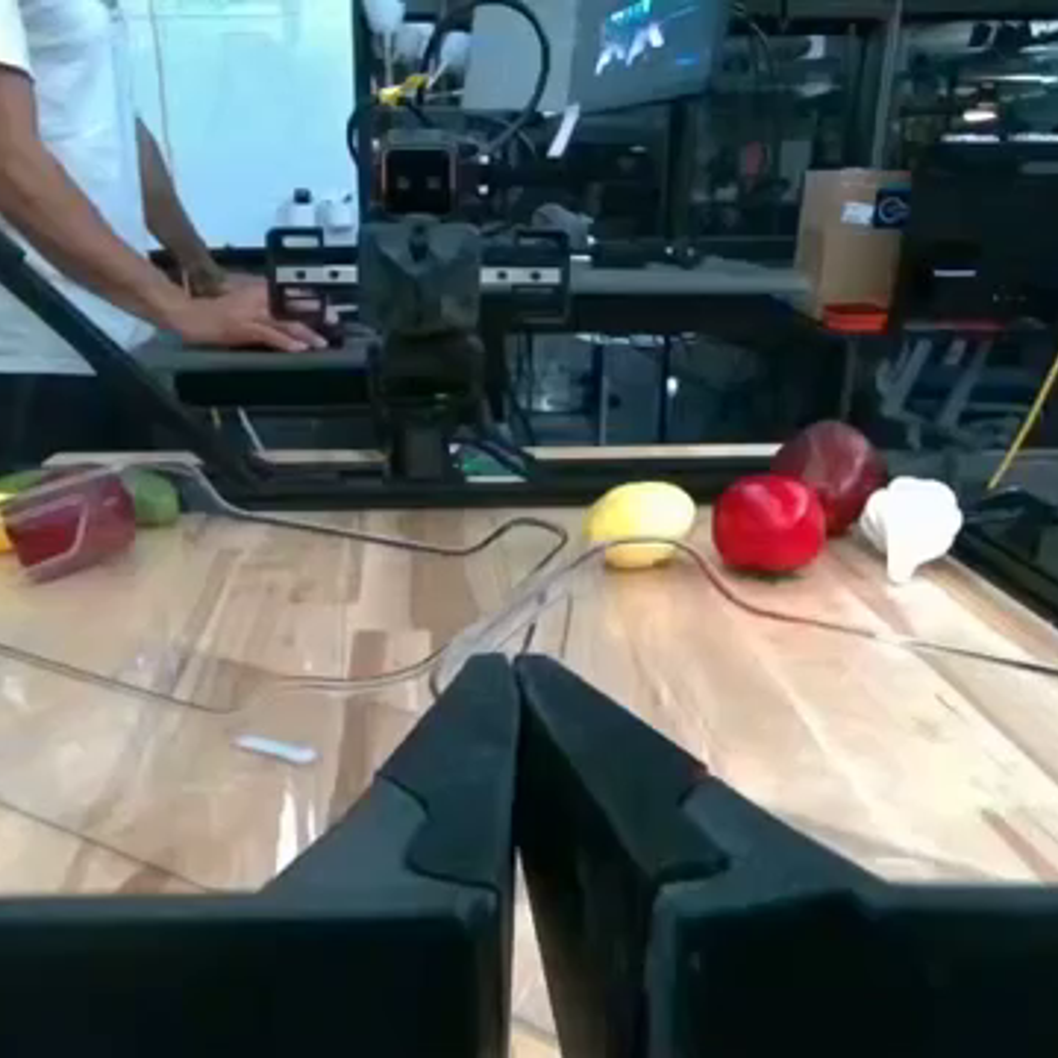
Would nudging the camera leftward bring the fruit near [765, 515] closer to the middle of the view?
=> no
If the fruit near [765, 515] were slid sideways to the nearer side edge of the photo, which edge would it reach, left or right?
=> right
